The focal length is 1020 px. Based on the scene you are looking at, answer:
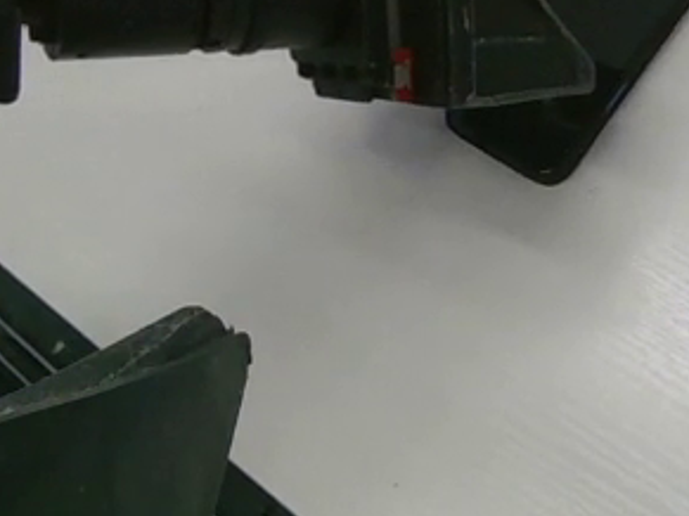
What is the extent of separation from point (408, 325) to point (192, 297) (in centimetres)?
12.7

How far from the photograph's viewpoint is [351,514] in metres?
0.46

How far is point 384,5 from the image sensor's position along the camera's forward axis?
374 mm

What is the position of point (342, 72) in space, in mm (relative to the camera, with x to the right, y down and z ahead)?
(0, -73, 405)

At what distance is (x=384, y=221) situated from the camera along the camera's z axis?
0.50m

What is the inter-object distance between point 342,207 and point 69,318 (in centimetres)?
16.9

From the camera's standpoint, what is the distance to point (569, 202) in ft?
1.49

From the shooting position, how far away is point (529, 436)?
0.43 meters

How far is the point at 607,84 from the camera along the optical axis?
0.45m

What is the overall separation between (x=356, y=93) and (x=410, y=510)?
17.8 centimetres

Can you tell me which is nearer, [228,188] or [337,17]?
[337,17]

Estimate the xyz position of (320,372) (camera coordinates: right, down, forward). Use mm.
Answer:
(-9, 53, 491)

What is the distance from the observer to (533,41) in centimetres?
39.5

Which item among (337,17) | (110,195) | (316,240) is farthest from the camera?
(110,195)

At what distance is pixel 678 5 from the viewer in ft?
1.47

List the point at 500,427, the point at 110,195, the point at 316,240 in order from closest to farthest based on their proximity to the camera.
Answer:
the point at 500,427
the point at 316,240
the point at 110,195

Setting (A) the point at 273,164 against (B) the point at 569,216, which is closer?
(B) the point at 569,216

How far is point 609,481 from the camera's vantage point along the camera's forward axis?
401mm

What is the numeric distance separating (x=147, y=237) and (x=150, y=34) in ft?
0.75

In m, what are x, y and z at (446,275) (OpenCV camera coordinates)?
(0.048, 0.008, 0.472)

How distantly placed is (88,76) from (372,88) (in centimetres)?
30.5

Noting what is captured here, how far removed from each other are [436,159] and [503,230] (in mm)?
55

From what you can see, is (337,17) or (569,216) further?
(569,216)
